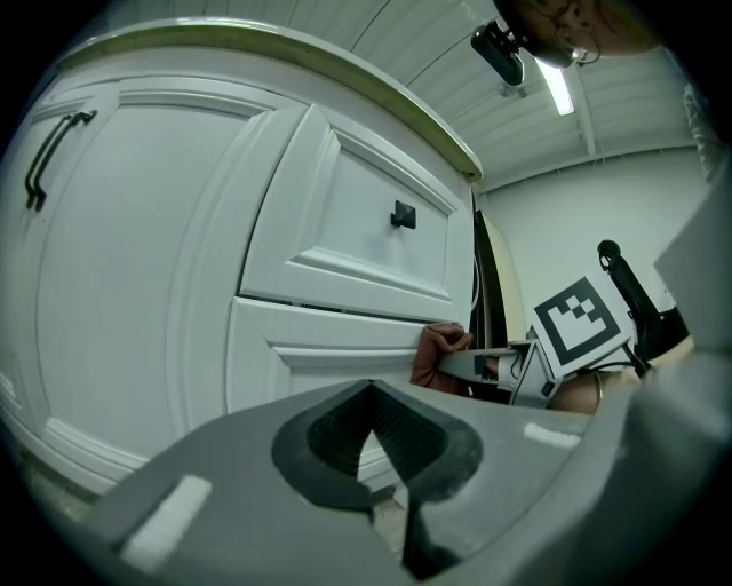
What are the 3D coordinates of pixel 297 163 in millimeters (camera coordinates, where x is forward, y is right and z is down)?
(132, -65, -122)

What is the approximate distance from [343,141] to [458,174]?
0.904 ft

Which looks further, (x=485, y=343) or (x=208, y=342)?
(x=485, y=343)

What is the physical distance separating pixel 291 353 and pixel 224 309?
0.201 feet

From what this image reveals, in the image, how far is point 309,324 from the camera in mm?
138

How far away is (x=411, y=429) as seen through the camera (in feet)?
0.23

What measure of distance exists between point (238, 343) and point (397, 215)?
0.639 feet

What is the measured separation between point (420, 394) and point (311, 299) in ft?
0.35

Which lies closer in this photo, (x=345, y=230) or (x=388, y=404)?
(x=388, y=404)

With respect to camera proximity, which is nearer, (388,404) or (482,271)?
(388,404)

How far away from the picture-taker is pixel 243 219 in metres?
0.11

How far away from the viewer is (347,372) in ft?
0.53

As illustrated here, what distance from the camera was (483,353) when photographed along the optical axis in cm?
14.8

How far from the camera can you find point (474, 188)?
8.010 ft

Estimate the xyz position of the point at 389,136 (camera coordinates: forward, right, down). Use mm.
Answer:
(200, 33, -230)

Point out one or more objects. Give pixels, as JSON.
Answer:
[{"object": "panelled ceiling", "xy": [435, 45]}, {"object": "tube light", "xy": [559, 86]}]

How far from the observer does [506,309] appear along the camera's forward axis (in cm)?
137.5

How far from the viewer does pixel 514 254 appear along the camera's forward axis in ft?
6.39
